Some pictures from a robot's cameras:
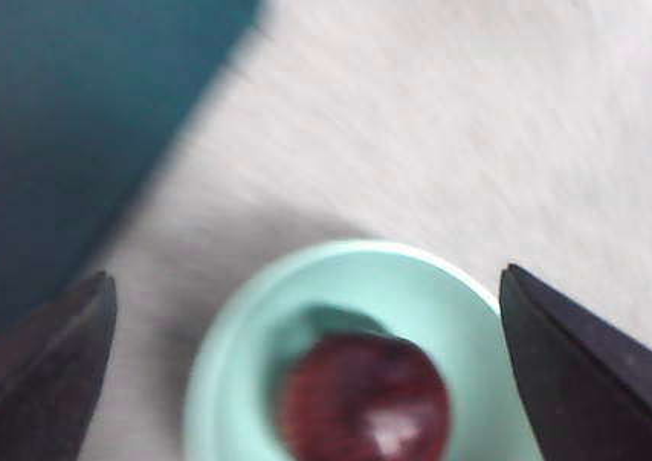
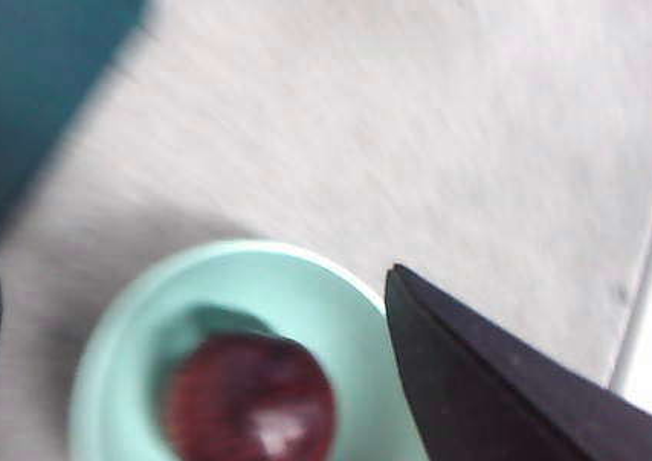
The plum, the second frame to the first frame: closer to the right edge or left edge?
Right edge.
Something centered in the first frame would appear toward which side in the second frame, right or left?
Left.
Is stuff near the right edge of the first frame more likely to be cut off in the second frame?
No.
